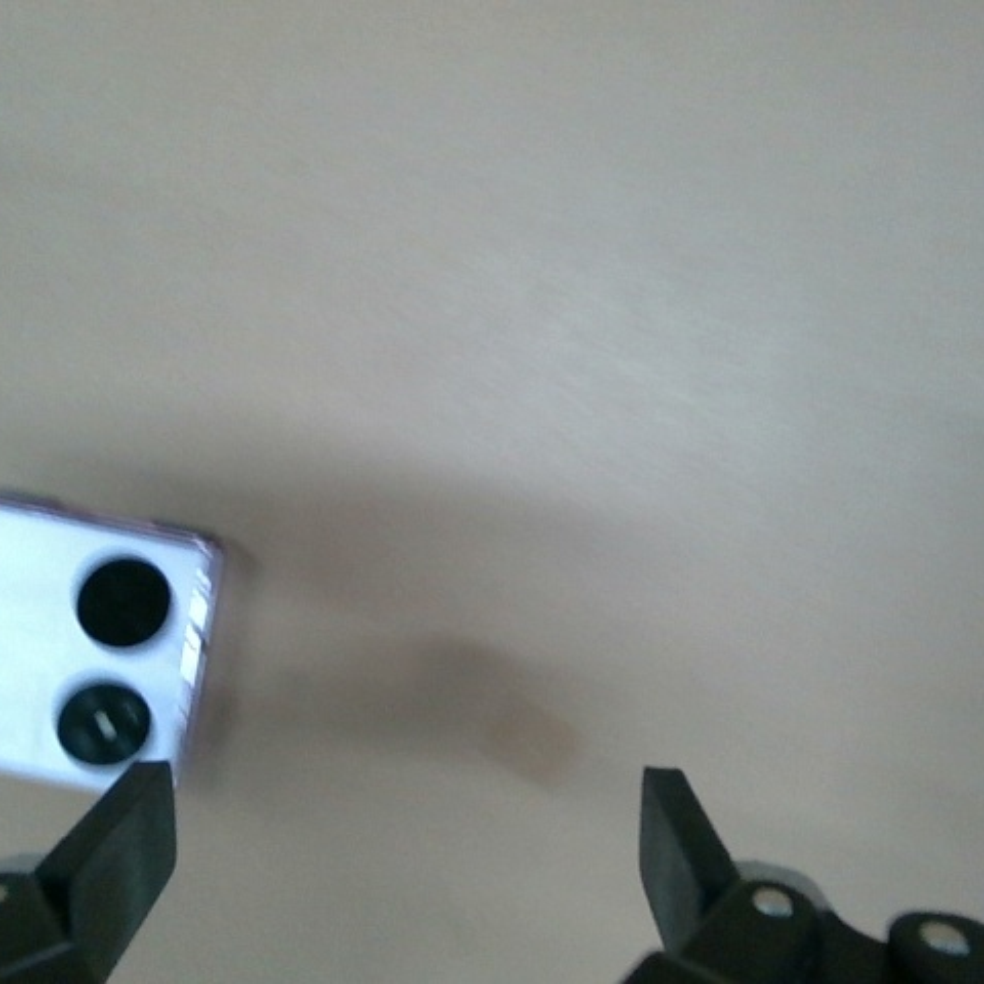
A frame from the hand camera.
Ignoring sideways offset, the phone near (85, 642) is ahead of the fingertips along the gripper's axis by 3.1 inches.
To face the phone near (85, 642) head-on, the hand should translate 4.1 inches left and 0.2 inches up.
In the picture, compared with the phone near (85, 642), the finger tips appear lower.
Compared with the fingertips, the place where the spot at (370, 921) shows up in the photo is lower.
